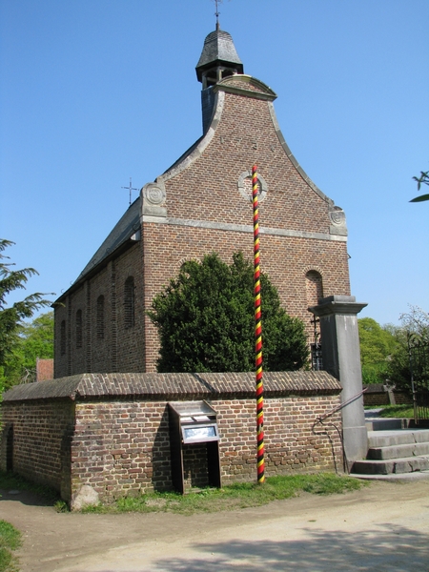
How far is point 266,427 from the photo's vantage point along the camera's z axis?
9.81 metres

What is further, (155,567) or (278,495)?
(278,495)

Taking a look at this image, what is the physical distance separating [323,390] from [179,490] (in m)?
3.27

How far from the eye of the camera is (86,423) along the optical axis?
332 inches

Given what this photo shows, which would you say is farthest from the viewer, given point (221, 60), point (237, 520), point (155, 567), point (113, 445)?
point (221, 60)

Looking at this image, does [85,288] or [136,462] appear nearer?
[136,462]

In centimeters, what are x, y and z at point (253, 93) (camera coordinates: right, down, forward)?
(132, -655, 1977)

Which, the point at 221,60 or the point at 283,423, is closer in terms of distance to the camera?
the point at 283,423

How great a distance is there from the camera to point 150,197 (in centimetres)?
1706

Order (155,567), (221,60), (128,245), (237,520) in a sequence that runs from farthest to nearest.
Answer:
(221,60)
(128,245)
(237,520)
(155,567)

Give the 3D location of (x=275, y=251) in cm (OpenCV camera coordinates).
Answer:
(194, -111, 1856)

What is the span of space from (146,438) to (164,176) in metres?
10.3

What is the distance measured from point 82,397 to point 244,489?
288cm

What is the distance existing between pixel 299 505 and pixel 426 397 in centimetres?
665

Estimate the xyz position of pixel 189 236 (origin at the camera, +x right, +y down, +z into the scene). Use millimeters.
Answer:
(-757, -1472, 17375)

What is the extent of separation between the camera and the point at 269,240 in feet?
60.8

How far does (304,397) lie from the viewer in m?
10.3

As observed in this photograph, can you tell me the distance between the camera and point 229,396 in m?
9.58

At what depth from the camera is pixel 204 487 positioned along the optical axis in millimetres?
8977

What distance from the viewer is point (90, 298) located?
22531 millimetres

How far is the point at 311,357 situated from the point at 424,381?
11.8 feet

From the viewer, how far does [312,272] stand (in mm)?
19297

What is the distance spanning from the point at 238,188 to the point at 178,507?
485 inches
